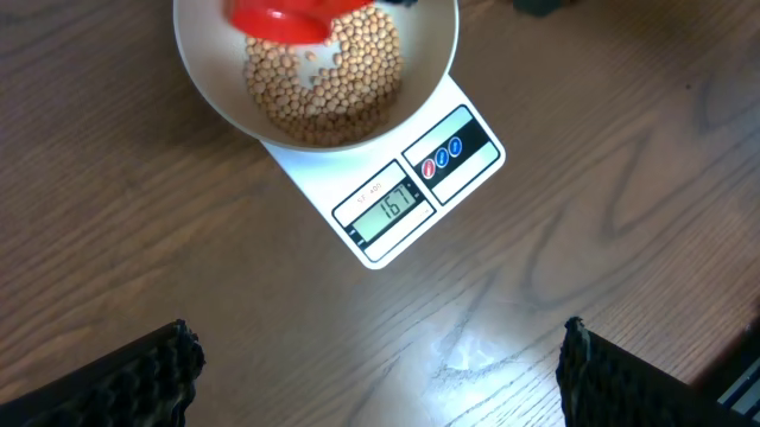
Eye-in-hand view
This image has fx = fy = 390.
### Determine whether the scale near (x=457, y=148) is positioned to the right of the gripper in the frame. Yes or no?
Yes.

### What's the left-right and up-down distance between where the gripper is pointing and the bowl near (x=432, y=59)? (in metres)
0.03 m right, then 0.05 m up.

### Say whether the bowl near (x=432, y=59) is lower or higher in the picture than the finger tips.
Higher.

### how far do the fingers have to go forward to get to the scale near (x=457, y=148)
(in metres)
0.24 m.

